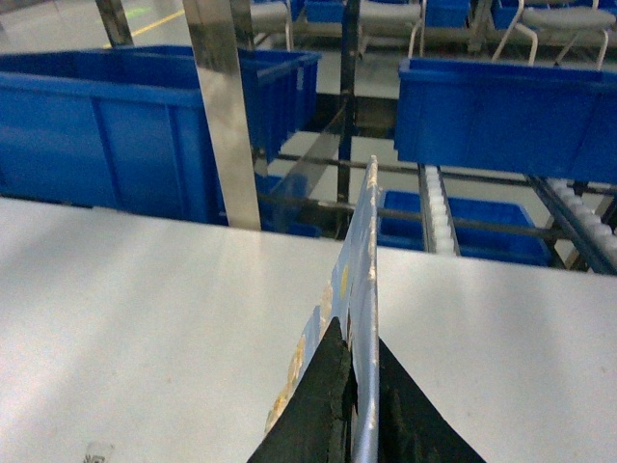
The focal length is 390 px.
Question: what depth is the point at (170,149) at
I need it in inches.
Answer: 18 in

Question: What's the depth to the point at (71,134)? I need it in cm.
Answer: 48 cm

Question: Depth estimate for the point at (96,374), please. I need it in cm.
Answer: 29 cm

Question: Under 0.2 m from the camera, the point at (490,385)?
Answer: No

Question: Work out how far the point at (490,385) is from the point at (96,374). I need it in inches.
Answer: 12 in

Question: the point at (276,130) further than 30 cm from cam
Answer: Yes

